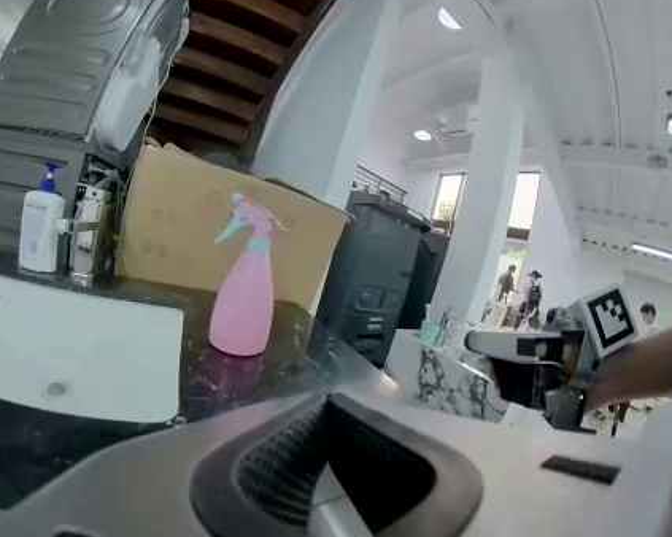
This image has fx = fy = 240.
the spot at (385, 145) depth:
5.7 m
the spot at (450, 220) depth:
6.0 m
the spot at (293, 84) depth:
1.7 m
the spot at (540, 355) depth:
0.2 m
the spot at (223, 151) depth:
2.1 m
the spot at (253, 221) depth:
0.3 m
